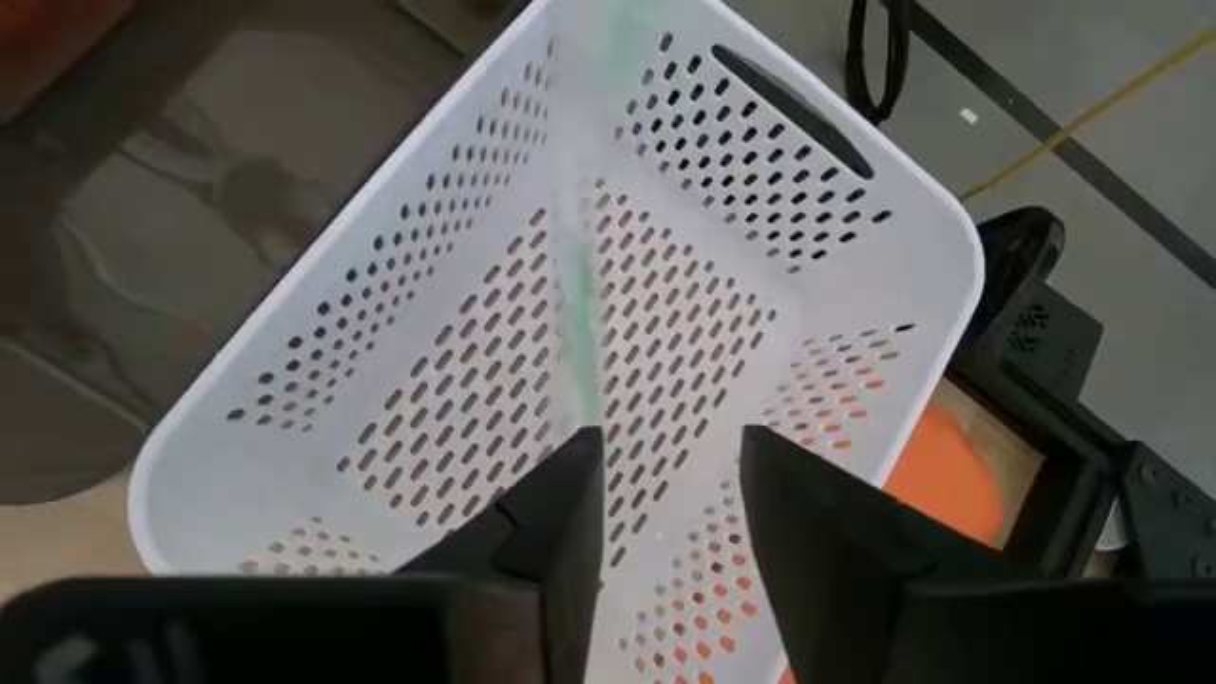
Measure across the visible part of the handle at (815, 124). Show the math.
Real span ≈ 6.1 cm
Endpoints: (717, 44), (873, 171)
Span in the image = √((873 - 717)² + (171 - 44)²) = 201 px
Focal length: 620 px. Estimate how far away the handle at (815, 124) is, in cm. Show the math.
Distance from the camera = focal length × real span / span in the image = 620 × 6.1 / 201 = 18.8 cm
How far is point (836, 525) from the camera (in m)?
0.07
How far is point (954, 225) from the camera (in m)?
0.18
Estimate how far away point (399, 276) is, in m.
0.19
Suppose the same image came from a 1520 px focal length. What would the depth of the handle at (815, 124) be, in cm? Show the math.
Distance from the camera = focal length × real span / span in the image = 1520 × 6.1 / 201 = 46.1 cm
